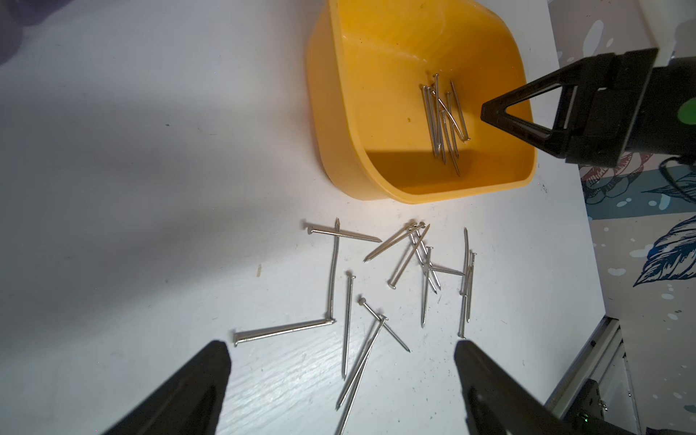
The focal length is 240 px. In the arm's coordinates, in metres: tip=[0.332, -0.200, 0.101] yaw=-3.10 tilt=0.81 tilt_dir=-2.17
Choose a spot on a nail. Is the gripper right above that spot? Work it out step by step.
Nail: at (247, 336)
Going straight down, the gripper lands at: (276, 308)
Error right in the image ≈ -0.018 m
Error up in the image ≈ -0.014 m
Image right, in the arm's axes = (cos(yaw), sin(yaw)) = (cos(-3.10), sin(-3.10)) = (-0.999, -0.042)
Image up, in the arm's axes = (-sin(yaw), cos(yaw)) = (0.042, -0.999)
Move = error right · image right + error up · image up = -0.018 · (-0.999, -0.042) + (-0.014) · (0.042, -0.999) = (0.017, 0.015) m
Goal = tip + move = (0.332, -0.200) + (0.017, 0.015) = (0.349, -0.185) m
Length of the move = √(0.017² + 0.015²) = 0.023 m
Lined up (within 0.02 m)? 0.023 ≥ 0.02, so no
